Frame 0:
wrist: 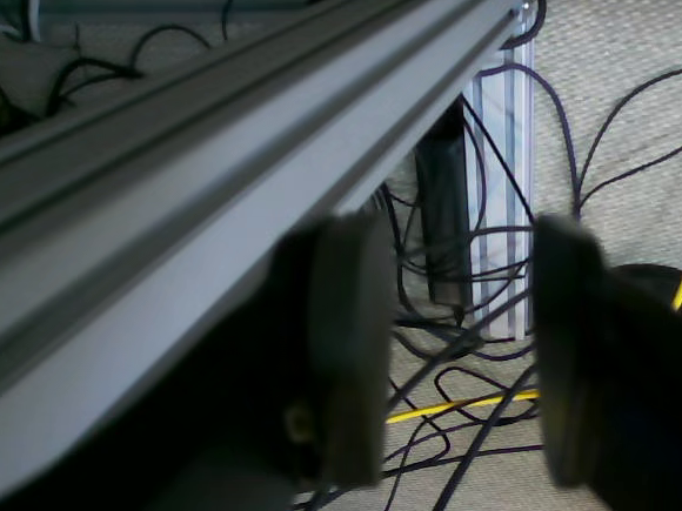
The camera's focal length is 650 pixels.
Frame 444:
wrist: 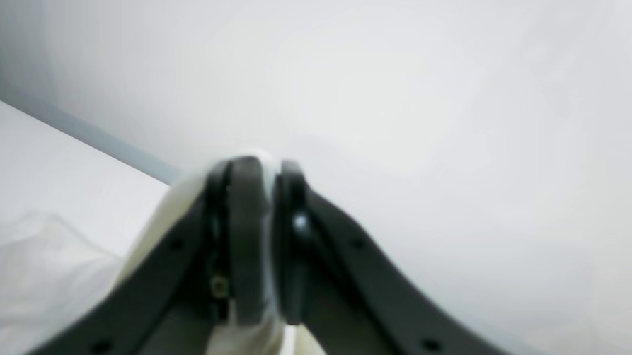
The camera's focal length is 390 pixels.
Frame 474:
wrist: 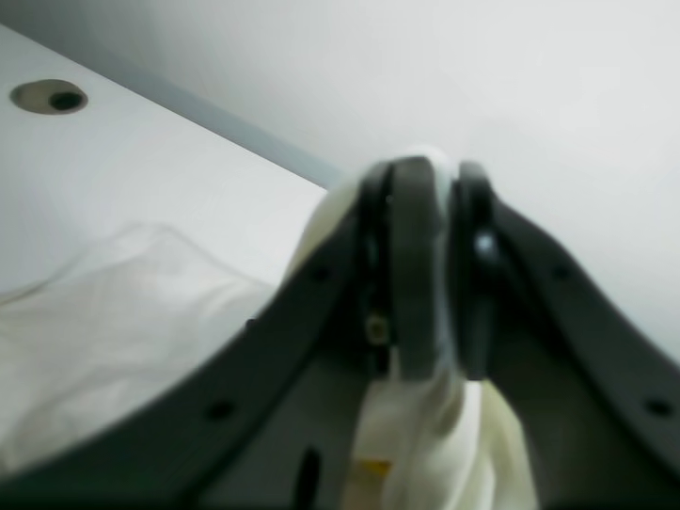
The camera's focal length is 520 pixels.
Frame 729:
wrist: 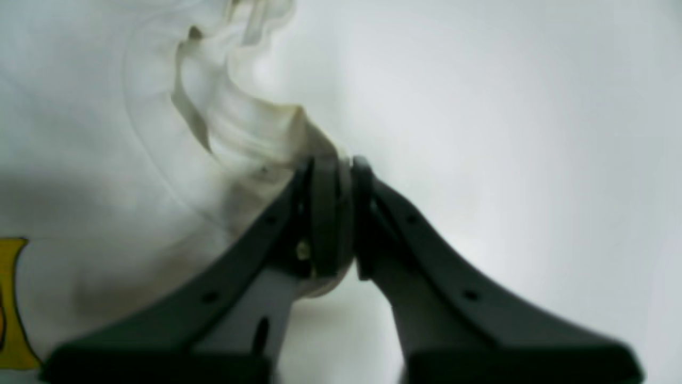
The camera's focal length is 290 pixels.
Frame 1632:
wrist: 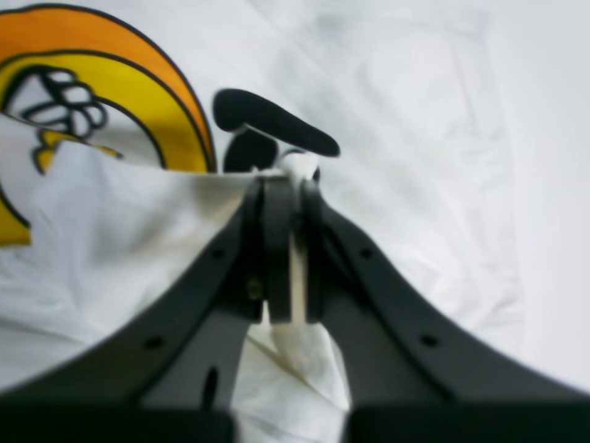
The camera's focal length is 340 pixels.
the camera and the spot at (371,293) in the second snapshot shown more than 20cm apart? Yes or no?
no

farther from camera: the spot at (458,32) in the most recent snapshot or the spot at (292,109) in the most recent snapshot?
the spot at (458,32) in the most recent snapshot

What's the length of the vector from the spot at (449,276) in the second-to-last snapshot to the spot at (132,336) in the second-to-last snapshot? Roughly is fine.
6cm

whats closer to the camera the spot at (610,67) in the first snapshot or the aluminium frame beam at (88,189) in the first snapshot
the aluminium frame beam at (88,189) in the first snapshot

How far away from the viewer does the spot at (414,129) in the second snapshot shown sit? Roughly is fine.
59cm

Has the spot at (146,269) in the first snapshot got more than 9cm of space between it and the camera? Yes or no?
yes

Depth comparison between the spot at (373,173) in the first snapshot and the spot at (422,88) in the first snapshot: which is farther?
the spot at (422,88) in the first snapshot

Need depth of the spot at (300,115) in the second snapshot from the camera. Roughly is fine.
62cm

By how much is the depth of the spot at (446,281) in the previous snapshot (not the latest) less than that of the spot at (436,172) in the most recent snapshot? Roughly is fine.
19cm

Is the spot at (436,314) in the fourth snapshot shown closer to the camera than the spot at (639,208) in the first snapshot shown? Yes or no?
yes

